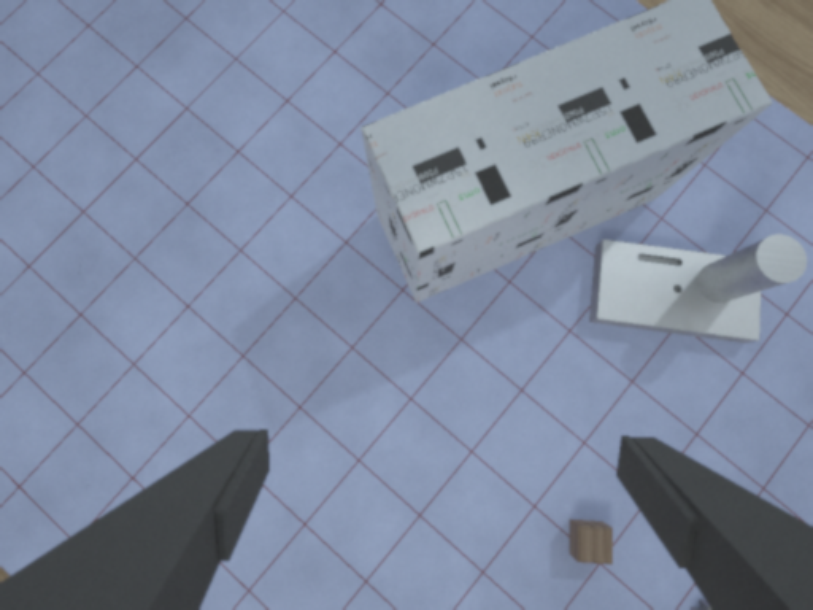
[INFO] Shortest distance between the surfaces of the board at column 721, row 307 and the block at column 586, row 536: 0.12 metres
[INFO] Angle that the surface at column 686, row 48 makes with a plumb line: 90°
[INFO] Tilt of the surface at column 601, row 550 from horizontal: 0°
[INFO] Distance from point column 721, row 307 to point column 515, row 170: 0.18 metres
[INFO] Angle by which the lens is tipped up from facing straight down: 10°
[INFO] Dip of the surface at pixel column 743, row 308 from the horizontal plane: 0°
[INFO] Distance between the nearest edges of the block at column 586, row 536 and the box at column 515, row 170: 0.15 metres
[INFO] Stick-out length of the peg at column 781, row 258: 0.06 metres
